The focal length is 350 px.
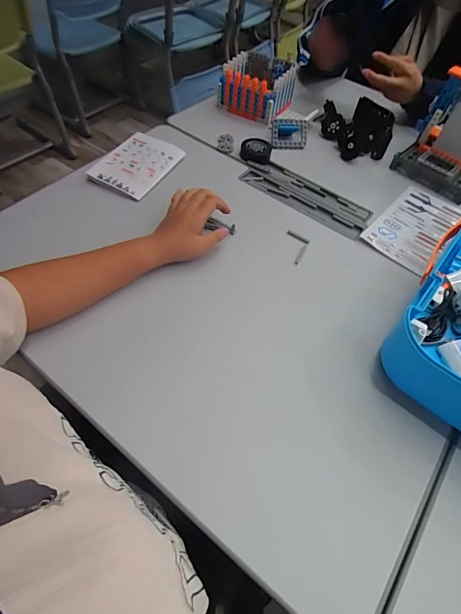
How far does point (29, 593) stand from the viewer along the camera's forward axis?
0.172m

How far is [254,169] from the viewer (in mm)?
656

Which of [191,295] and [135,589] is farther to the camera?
[191,295]

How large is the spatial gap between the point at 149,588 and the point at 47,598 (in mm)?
70

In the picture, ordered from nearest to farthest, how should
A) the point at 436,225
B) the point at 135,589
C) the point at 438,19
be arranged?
the point at 135,589, the point at 436,225, the point at 438,19

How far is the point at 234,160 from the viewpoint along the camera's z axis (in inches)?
26.48

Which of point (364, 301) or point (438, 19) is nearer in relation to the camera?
point (364, 301)

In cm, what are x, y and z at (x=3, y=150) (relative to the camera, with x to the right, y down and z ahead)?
(-94.6, -65.4, 147.2)

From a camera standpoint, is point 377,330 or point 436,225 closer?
point 377,330

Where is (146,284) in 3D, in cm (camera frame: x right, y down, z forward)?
(-11.9, -3.2, 49.7)

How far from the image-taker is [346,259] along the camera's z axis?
21.20 inches

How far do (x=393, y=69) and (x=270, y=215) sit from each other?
0.388 metres

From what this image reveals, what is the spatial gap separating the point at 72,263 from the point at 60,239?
8.69 inches

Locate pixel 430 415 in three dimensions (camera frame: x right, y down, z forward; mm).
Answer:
(233, 127, 413)

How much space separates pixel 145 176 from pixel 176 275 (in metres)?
0.219

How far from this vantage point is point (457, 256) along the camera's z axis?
0.529 metres

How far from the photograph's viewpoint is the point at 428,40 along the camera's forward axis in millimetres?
841

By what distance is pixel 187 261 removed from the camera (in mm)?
508

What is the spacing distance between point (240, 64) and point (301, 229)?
1.456 ft

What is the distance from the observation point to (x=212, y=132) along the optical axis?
72.0cm

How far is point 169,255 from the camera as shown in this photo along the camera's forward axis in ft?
1.597

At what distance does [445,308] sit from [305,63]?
0.740m

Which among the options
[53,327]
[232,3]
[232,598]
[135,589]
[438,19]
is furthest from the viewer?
[232,3]
